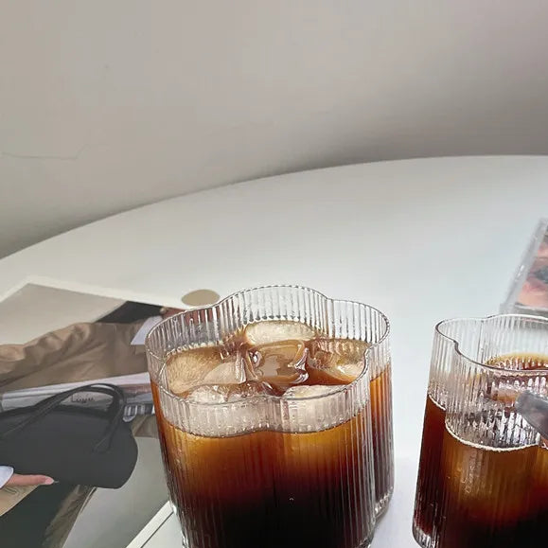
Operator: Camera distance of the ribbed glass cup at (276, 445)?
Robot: 43.9 centimetres.
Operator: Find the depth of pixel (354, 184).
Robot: About 82.2 centimetres.
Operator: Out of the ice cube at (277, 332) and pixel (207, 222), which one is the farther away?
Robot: The more distant is pixel (207, 222).
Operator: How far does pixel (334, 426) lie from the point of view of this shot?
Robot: The camera is 43.8 centimetres from pixel (334, 426).
